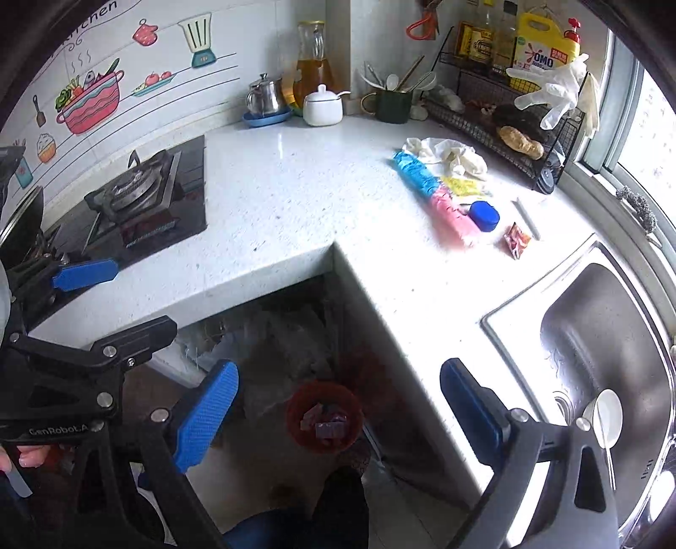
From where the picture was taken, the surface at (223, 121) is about 51.4 cm away.
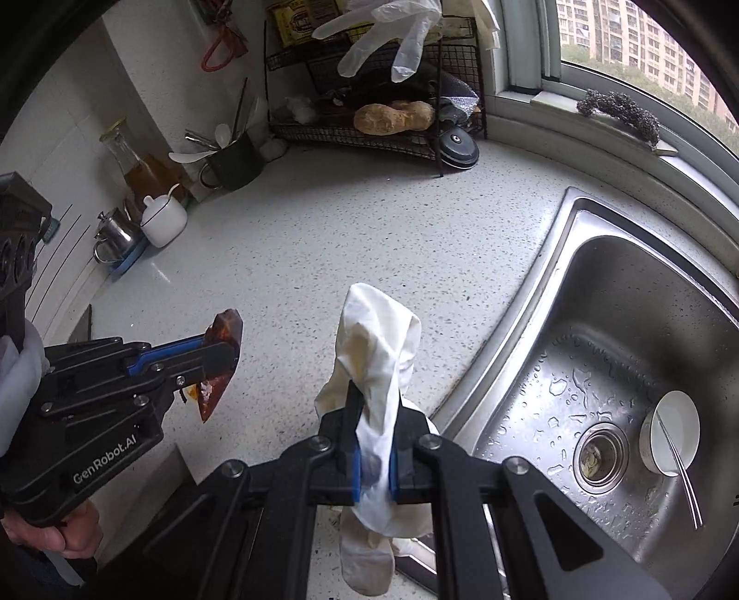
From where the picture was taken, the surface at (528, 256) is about 21.8 cm away.
